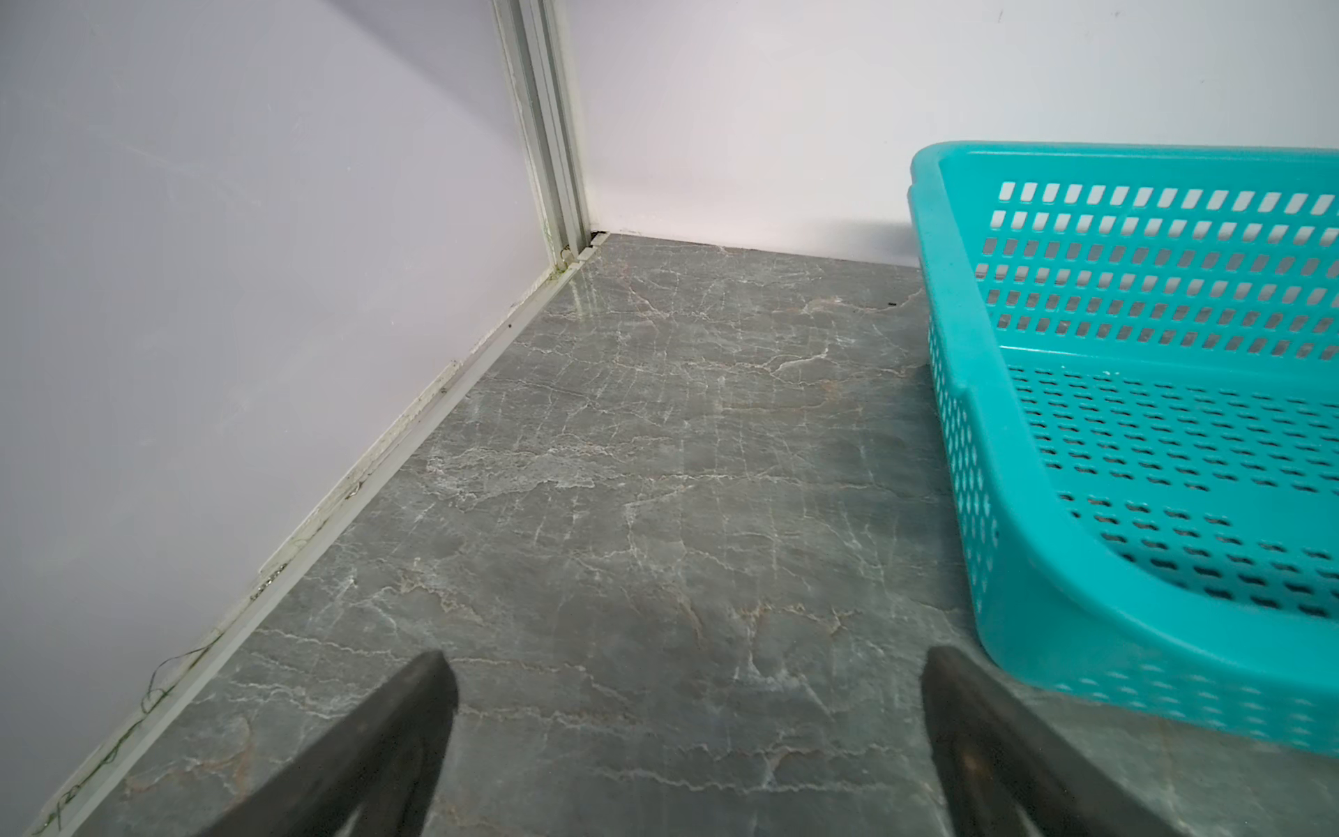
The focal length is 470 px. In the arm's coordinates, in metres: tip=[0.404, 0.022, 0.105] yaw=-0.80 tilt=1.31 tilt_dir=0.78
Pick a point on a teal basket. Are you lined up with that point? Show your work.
Teal basket: at (964, 406)
Going straight down, the gripper lands at: (686, 800)
Error right in the picture ≈ 0.082 m
Error up in the picture ≈ 0.060 m
Picture right, in the arm's axes = (cos(yaw), sin(yaw)) = (cos(-0.80), sin(-0.80)) = (0.697, -0.717)
Picture up, in the arm's axes = (-sin(yaw), cos(yaw)) = (0.717, 0.697)
Move = error right · picture right + error up · picture up = 0.082 · (0.697, -0.717) + 0.060 · (0.717, 0.697) = (0.100, -0.017) m
Target = tip + move = (0.404, 0.022) + (0.100, -0.017) = (0.504, 0.005) m
Distance to move = √(0.100² + (-0.017)²) = 0.101 m
Lined up (within 0.02 m)? 0.101 ≥ 0.02, so no
